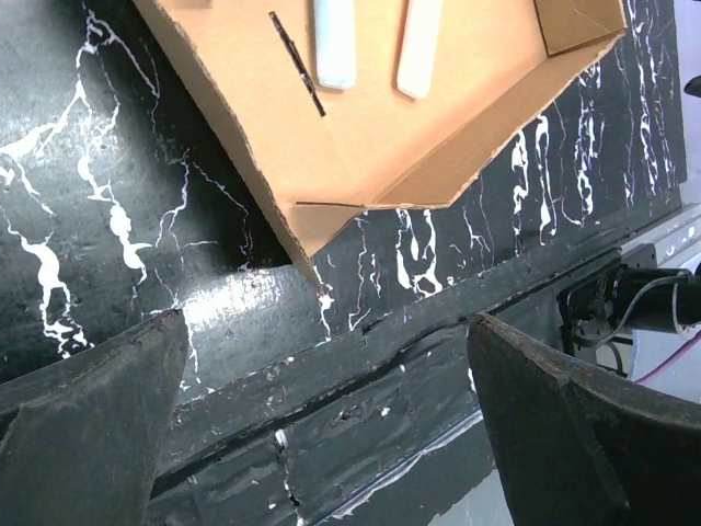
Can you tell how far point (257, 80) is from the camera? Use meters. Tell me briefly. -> From where the picture was taken, point (257, 80) is about 0.242 m away.
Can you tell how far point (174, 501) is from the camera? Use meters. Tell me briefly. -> From where the picture was taken, point (174, 501) is about 0.224 m away.
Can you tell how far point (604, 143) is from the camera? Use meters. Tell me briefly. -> From where the picture was taken, point (604, 143) is about 0.486 m away.
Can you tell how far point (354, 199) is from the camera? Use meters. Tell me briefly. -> From where the picture was taken, point (354, 199) is about 0.283 m away.
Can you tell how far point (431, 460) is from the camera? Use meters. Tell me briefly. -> From where the picture was taken, point (431, 460) is about 0.330 m away.
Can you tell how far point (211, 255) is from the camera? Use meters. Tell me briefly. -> From where the picture was taken, point (211, 255) is about 0.231 m away.
